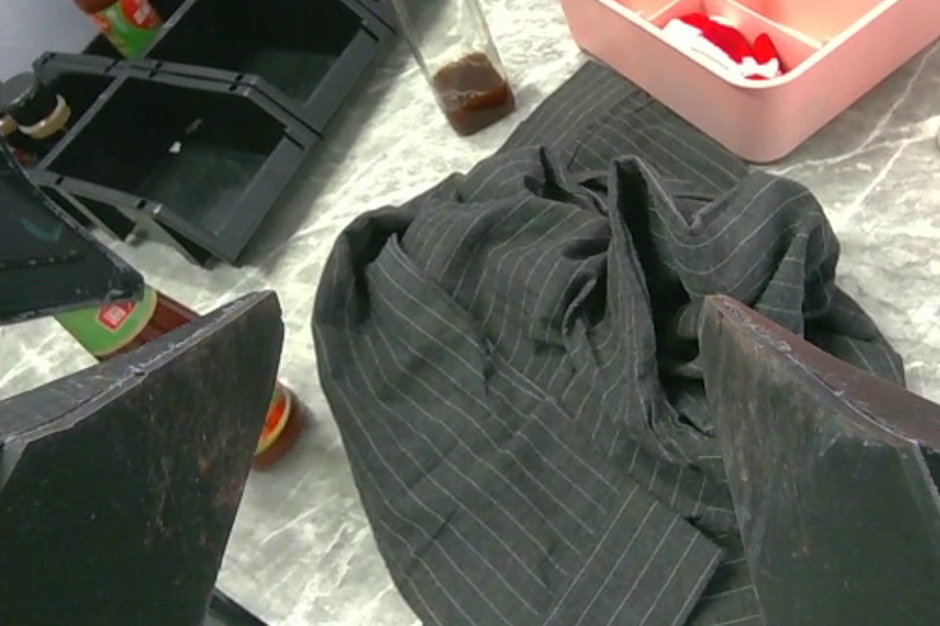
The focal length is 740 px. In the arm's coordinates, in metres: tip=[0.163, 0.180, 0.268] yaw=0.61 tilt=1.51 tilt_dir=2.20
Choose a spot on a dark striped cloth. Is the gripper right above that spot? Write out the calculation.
Dark striped cloth: at (507, 318)
Going straight down, the gripper lands at: (647, 564)
Offset right in the picture: about -0.067 m
Offset up in the picture: about 0.135 m
Picture right, in the arm's axes = (cos(yaw), sin(yaw)) = (cos(0.61), sin(0.61)) = (0.820, 0.573)
Picture up, in the arm's axes = (-sin(yaw), cos(yaw)) = (-0.573, 0.820)
Move = offset right * picture right + offset up * picture up = -0.067 * (0.820, 0.573) + 0.135 * (-0.573, 0.820) = (-0.132, 0.072) m
Goal = tip + move = (0.163, 0.180) + (-0.132, 0.072) = (0.031, 0.252) m
Length of the move = sqrt((-0.132)^2 + 0.072^2) = 0.150 m
Lined up (within 0.02 m)? 0.150 >= 0.02, so no
